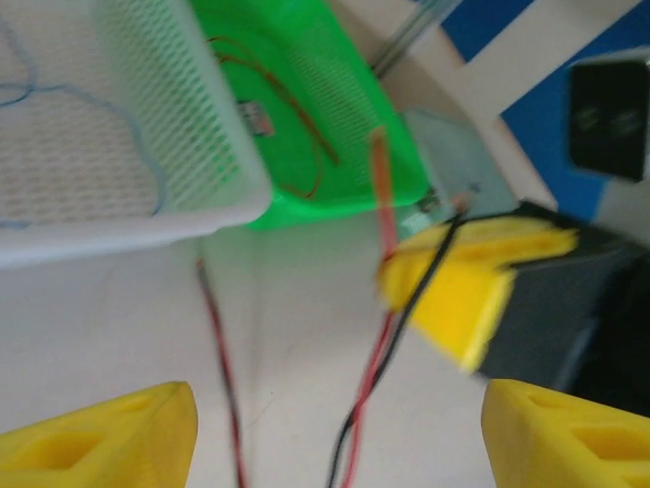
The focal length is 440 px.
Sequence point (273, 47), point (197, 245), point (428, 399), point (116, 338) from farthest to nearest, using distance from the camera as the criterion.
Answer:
point (273, 47)
point (428, 399)
point (197, 245)
point (116, 338)

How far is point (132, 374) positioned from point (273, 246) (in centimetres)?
18.9

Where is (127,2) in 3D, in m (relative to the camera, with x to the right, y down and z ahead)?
(-0.192, -0.234, 0.421)

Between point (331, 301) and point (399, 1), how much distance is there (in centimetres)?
57.1

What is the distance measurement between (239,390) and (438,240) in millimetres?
262

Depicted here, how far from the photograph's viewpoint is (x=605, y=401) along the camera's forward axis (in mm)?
146

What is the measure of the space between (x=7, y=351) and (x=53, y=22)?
0.32 m

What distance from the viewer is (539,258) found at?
13.6 cm

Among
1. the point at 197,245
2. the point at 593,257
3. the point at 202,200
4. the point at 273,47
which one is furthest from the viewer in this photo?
the point at 273,47

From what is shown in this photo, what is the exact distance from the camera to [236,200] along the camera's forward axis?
12.98 inches

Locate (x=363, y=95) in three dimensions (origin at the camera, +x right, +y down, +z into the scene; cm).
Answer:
(5.0, -19.3, 56.3)

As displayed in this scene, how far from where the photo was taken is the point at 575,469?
0.196ft

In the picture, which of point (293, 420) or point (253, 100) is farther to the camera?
point (253, 100)

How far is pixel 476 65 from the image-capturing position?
2.450ft

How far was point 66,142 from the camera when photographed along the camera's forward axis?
36.9cm

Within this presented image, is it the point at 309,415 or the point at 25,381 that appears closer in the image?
the point at 25,381

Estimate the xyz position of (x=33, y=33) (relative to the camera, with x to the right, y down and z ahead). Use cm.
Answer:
(-26.9, -19.4, 40.3)

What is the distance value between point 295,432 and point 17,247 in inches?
9.94

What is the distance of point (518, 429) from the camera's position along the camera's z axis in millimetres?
77

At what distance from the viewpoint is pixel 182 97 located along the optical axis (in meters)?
0.38

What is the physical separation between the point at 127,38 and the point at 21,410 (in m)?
0.34

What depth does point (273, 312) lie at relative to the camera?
0.42 m

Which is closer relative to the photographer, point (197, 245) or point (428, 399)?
point (197, 245)
